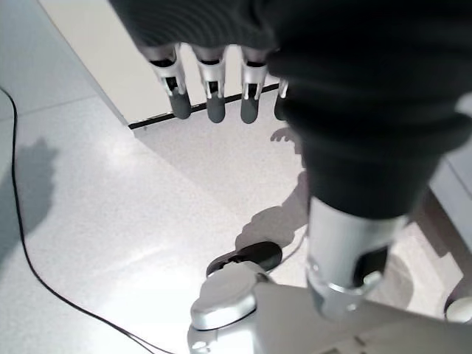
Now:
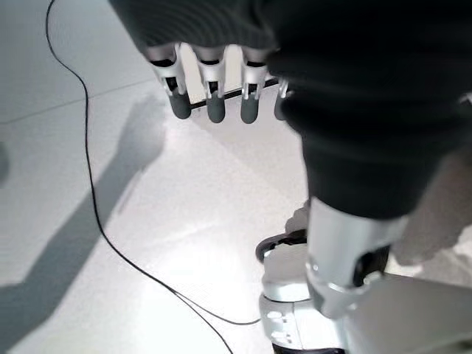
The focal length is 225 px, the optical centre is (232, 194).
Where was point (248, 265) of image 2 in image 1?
[199, 288]
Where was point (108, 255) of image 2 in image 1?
[39, 294]
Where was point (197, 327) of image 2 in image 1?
out of view
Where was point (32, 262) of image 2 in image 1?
out of view
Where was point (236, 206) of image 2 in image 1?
[185, 227]
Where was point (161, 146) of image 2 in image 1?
[102, 167]
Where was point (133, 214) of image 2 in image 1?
[68, 244]
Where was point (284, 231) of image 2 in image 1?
[234, 249]
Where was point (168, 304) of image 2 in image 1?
[111, 344]
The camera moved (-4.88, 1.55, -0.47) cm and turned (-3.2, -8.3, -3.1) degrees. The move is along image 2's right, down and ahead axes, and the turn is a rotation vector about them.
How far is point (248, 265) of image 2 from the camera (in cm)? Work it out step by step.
In image 1: (199, 288)
Lens distortion: small
With the camera's turn undone = (199, 288) rotated by (3.2, 8.3, 3.1) degrees = (228, 272)
Parallax in x = 228 - 248 = -20 px
Pixels from centre = 228 - 232 = -4 px
Depth = (focal length × move right - pixels from centre × move ahead) / parallax = (225 × (-4.88) - (-4) × (-0.47)) / (-20) = (-1098 - 1.88) / (-20) = -1099.88 / (-20) = 55.0 cm
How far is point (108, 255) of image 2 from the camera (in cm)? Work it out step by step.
In image 1: (39, 294)
Lens distortion: small
With the camera's turn undone = (39, 294) rotated by (3.2, 8.3, 3.1) degrees = (89, 262)
Parallax in x = 89 - 108 = -19 px
Pixels from centre = 89 - 232 = -143 px
Depth = (focal length × move right - pixels from centre × move ahead) / parallax = (225 × (-4.88) - (-143) × (-0.47)) / (-19) = (-1098 - 67.21) / (-19) = -1165.21 / (-19) = 61.3 cm
